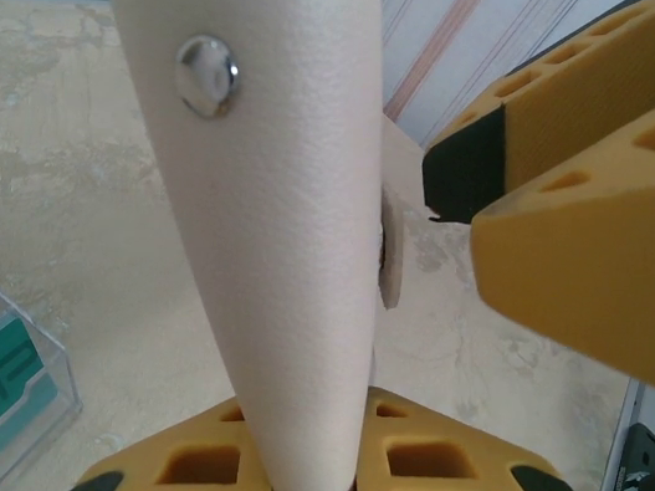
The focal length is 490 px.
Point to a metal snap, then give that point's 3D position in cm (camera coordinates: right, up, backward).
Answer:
(206, 73), at (-1.0, 1.4, -3.9)

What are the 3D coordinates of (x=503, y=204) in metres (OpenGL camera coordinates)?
(0.025, 0.006, -0.070)

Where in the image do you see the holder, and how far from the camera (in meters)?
[277, 213], 0.043 meters

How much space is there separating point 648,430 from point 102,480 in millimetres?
579

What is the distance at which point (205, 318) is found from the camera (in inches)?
13.33

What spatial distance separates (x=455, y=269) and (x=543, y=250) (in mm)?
487

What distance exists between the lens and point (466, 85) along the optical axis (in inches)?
27.96

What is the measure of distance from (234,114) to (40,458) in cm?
26.7

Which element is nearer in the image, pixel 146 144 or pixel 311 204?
pixel 311 204

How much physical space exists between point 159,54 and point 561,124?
9.1 cm

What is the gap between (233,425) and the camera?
0.08m

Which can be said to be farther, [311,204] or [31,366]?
[31,366]

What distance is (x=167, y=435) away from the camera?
7.2cm

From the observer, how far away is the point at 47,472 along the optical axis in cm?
23.5

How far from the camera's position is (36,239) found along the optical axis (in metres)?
0.31

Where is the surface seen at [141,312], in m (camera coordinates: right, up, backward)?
(-0.124, -0.045, -0.318)

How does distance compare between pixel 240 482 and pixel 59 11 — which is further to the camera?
pixel 59 11

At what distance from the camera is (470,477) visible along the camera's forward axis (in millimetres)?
62

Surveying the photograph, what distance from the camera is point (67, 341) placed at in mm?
281
